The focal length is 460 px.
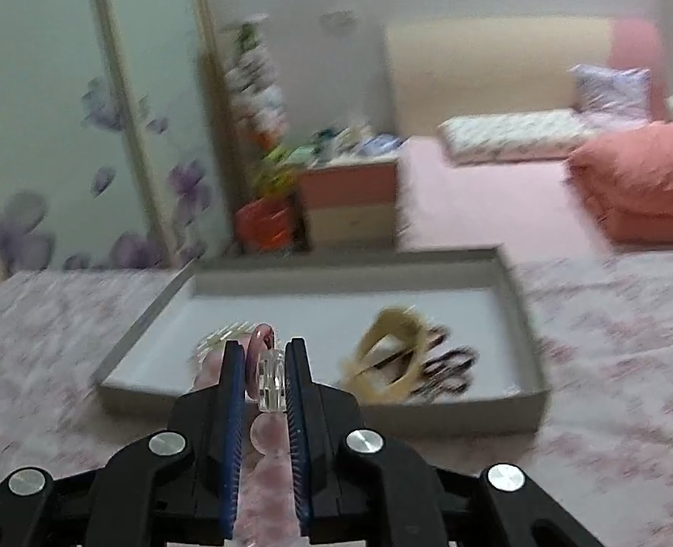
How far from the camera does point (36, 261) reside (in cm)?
106.4

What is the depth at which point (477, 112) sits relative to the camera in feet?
6.67

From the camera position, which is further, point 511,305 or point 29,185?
point 29,185

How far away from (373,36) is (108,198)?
4.765 ft

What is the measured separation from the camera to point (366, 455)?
0.07m

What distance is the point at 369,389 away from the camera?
0.30 metres

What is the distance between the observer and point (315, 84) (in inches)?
85.05

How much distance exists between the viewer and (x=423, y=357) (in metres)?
0.32

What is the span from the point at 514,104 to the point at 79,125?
6.119ft

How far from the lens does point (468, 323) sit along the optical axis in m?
0.38

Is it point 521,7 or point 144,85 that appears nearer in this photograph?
point 144,85

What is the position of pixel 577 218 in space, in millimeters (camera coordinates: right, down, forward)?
(724, -148, 1225)

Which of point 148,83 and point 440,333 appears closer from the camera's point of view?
point 440,333

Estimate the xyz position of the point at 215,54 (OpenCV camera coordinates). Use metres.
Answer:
(-0.599, -1.122, 2.102)

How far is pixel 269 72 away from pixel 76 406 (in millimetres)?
1994

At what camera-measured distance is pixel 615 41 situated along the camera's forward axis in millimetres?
1739

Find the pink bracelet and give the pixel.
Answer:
(267, 388)

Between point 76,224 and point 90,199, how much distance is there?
0.377 ft
